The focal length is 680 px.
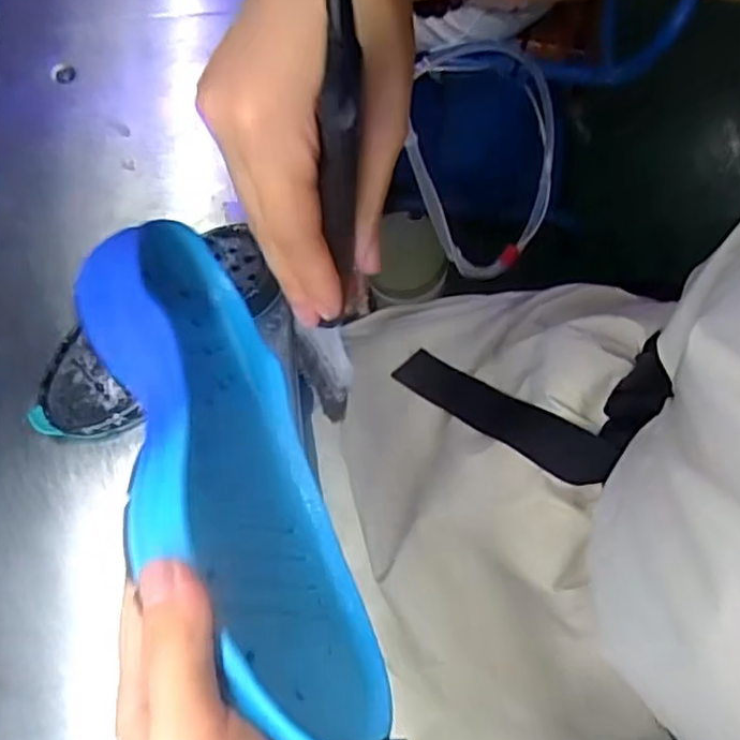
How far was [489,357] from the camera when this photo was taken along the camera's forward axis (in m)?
0.469

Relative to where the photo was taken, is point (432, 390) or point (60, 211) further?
point (60, 211)

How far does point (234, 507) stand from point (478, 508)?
16.6 cm

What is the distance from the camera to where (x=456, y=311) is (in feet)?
1.818

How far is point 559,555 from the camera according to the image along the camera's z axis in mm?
360

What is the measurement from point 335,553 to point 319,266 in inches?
4.76

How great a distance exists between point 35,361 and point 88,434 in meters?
0.084

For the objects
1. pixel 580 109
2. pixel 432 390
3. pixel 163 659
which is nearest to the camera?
pixel 163 659

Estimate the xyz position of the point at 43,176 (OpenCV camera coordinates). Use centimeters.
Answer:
(-26.1, -15.4, 55.9)

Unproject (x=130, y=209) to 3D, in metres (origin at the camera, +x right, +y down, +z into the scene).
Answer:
(-0.196, -0.131, 0.570)

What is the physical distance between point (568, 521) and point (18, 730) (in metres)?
0.389

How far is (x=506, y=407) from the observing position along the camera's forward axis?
424mm

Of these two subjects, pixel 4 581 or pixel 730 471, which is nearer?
pixel 730 471

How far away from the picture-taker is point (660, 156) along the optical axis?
152.9 cm

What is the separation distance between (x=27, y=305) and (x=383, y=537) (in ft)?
1.106

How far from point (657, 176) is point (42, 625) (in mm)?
1517

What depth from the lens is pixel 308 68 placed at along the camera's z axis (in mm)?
196

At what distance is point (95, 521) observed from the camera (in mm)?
500

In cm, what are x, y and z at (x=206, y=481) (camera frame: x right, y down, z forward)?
(-6.1, 4.1, 25.3)

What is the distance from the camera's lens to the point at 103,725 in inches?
17.58

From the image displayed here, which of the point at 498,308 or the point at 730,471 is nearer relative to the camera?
the point at 730,471

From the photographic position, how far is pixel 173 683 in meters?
0.176

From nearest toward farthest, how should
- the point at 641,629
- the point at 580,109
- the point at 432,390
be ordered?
1. the point at 641,629
2. the point at 432,390
3. the point at 580,109
